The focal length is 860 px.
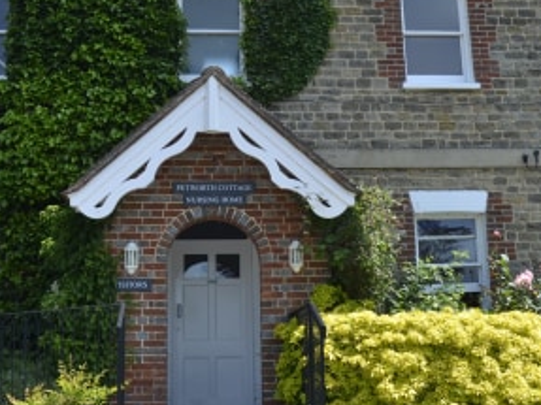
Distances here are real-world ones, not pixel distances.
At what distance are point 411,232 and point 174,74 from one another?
12.9ft

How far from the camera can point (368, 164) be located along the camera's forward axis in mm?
11974

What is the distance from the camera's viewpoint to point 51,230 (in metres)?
10.6

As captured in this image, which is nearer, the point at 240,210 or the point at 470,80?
the point at 240,210

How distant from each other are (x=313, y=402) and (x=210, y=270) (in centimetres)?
307

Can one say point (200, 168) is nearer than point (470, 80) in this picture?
Yes

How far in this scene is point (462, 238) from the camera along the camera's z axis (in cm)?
1227

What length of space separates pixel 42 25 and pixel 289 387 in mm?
6066

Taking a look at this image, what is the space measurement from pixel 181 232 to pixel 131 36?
9.43 ft

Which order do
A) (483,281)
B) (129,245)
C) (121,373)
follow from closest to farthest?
(121,373) < (129,245) < (483,281)

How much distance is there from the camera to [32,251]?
36.3 feet

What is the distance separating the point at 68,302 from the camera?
9.98 m

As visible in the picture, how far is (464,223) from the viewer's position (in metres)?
12.3

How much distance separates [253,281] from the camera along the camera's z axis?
11395mm

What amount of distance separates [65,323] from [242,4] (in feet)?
17.3

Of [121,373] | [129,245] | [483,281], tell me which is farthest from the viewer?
[483,281]

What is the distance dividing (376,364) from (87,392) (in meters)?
2.92

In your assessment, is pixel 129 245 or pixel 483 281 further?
pixel 483 281

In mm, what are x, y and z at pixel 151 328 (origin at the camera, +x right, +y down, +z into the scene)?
(-1389, 1471, 10056)

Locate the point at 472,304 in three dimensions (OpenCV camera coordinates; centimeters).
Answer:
(278, 140, 1211)

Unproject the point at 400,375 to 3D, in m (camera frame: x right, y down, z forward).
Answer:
(1.32, 1.76, 8.95)

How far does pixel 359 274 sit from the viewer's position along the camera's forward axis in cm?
1035

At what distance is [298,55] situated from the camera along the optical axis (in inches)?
476
